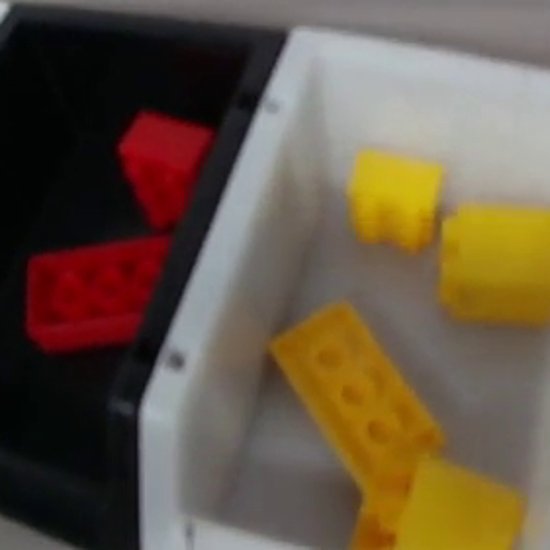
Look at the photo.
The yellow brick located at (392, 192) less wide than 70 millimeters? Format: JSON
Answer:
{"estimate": true}
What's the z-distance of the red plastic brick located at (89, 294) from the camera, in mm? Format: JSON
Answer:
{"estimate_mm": 299}
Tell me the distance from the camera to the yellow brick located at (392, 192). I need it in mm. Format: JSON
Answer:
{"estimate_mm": 293}
